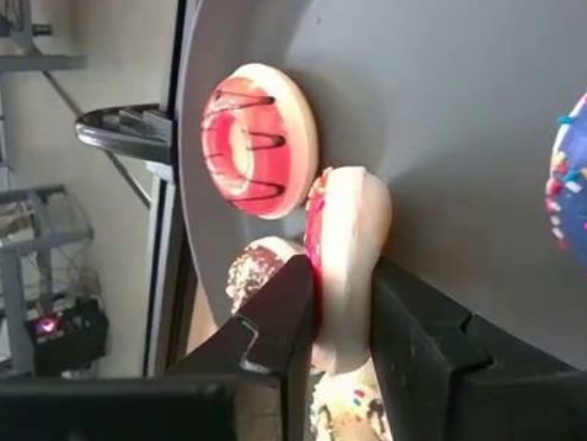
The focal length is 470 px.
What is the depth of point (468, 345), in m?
0.065
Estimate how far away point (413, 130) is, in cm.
11.9
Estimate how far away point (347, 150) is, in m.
0.137
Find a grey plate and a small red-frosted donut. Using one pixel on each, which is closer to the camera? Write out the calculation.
Grey plate: at (445, 40), depth: about 10.7 cm
Small red-frosted donut: at (257, 122), depth: about 14.2 cm
Depths: 10.7 < 14.2
Closer: grey plate
